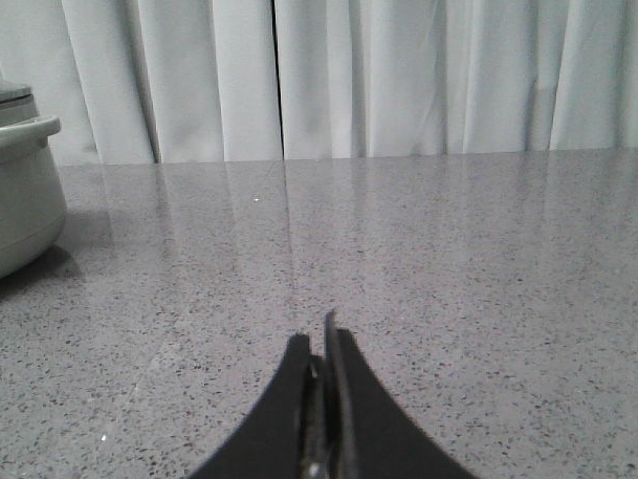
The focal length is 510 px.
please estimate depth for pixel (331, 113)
76.0 centimeters

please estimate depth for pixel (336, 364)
9.6 centimeters

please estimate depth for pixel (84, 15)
70.2 centimeters

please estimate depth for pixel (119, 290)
39.2 centimeters

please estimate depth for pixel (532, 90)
72.9 centimeters

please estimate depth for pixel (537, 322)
32.5 centimeters

